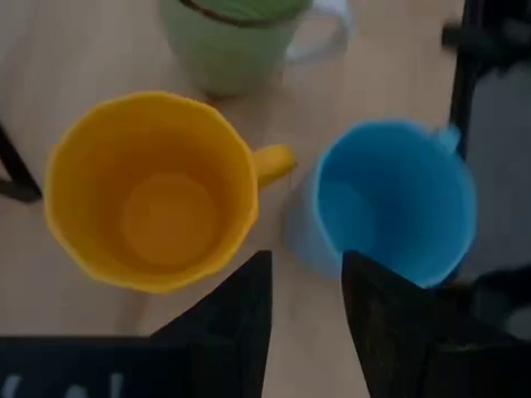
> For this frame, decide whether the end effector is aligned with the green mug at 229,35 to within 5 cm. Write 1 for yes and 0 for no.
0
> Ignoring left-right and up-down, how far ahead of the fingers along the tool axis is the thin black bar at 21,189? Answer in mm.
111 mm
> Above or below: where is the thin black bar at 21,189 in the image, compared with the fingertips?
above
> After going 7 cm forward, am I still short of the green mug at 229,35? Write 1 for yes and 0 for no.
1
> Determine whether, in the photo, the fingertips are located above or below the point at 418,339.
above
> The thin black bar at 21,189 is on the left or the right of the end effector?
left
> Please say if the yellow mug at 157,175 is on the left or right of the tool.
left
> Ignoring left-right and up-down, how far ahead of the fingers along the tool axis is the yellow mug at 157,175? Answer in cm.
14.4 cm
